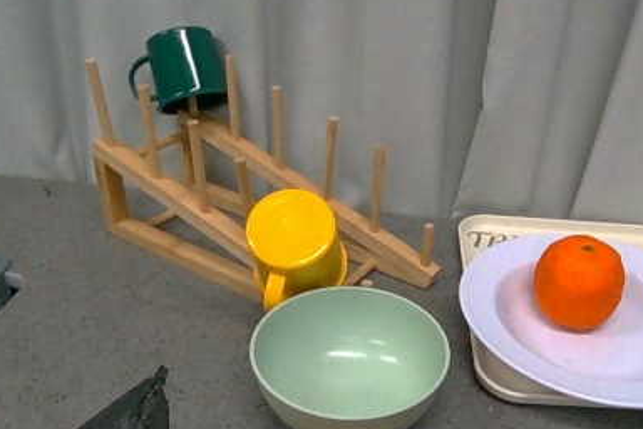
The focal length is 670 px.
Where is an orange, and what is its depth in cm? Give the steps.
Location: (578, 275)
Edges: (579, 235), (579, 329)
Size in pixels = 329 − 235 = 94 px
True size ≈ 7.8 cm
Distance from the camera = focal length × true size / size in pixels = 670 × 7.8 / 94 = 55.6 cm
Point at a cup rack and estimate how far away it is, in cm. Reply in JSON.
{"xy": [206, 205], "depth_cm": 58.7}
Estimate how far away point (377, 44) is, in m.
0.641
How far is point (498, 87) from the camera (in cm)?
64.7
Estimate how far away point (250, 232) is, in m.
0.498
